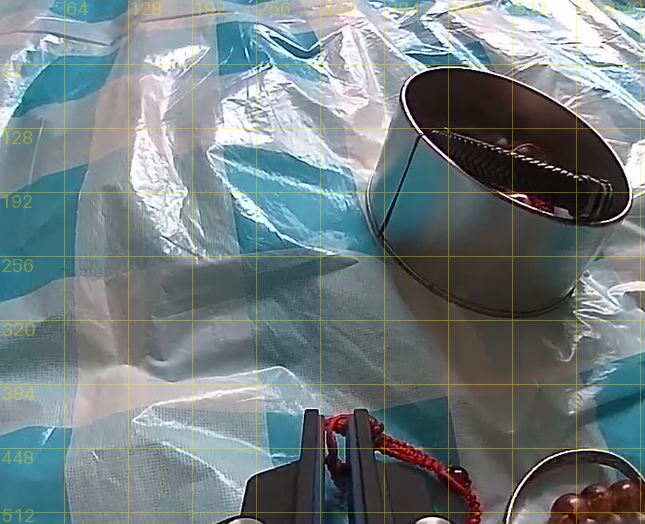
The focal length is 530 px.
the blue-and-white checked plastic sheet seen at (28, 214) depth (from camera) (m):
0.18
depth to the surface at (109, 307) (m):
0.16
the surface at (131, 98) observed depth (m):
0.22
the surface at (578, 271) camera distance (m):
0.18
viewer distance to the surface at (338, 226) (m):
0.19
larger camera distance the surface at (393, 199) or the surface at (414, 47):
surface at (414, 47)
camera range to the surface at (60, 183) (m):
0.19
